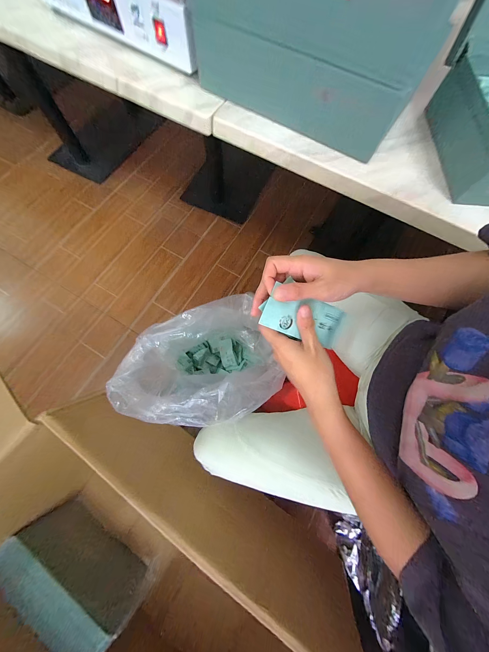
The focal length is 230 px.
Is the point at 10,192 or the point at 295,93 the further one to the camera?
the point at 10,192

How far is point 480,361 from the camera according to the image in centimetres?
21.0

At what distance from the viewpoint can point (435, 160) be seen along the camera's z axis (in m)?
0.40

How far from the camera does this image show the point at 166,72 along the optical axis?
1.478 feet

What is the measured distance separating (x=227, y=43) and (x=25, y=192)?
1.48m

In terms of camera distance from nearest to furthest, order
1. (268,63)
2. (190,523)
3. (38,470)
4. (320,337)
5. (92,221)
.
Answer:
(320,337)
(268,63)
(190,523)
(38,470)
(92,221)

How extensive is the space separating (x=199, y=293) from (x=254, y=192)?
66.9 centimetres

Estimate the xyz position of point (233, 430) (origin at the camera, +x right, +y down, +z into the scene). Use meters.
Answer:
(-0.020, 0.198, 0.435)

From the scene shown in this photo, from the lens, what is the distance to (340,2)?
10.59 inches

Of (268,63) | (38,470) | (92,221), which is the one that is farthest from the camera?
(92,221)

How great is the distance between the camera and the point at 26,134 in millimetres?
1259

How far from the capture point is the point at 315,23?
11.54 inches

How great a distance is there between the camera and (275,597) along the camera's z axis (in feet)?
1.28

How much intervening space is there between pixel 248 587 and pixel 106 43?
3.527 feet

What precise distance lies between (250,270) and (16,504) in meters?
1.20

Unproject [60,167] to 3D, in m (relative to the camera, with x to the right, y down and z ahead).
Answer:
(-1.032, -0.896, 1.262)

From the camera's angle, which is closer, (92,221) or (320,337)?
(320,337)

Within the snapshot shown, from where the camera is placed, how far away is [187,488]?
0.49m

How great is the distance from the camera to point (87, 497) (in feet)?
2.81

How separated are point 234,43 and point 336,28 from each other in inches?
6.38

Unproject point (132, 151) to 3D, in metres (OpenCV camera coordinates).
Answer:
(-0.649, -1.018, 1.305)

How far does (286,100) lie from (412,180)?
25.5cm

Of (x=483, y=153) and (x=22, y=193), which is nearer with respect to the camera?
(x=483, y=153)
